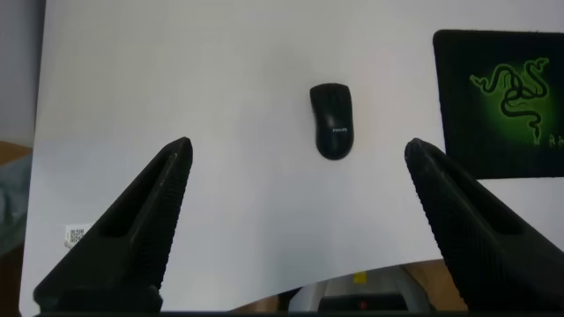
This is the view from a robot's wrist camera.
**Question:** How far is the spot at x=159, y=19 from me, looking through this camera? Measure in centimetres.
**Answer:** 42 centimetres

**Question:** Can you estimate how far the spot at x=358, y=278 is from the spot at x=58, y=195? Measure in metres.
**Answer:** 0.42 metres

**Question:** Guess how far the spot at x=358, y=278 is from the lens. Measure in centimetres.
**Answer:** 39 centimetres

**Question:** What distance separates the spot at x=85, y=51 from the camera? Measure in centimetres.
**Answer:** 40 centimetres

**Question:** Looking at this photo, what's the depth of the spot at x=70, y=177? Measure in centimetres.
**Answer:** 38 centimetres

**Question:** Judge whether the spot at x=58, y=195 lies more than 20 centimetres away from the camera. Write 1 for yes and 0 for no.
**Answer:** 1

